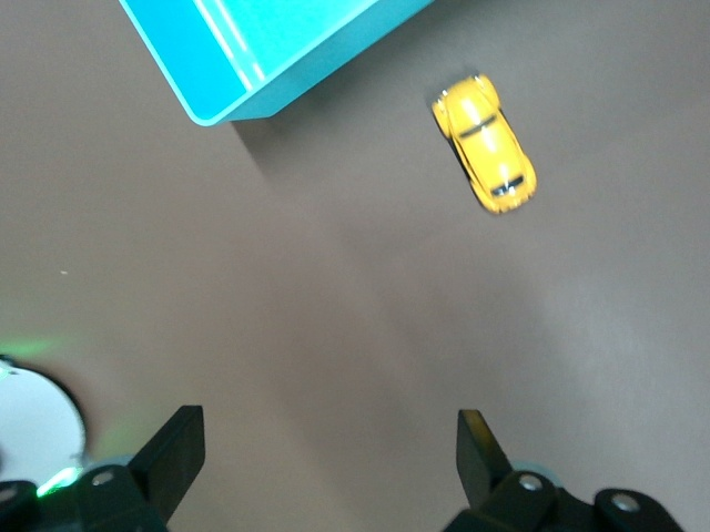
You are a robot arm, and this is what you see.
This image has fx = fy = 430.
Would the yellow beetle car survive a crop that discards the right half of the image? Return JSON.
Answer:
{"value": "no"}
The yellow beetle car would linger in the frame longest under a pan in which direction, left or right? Return JSON.
Answer:
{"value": "right"}
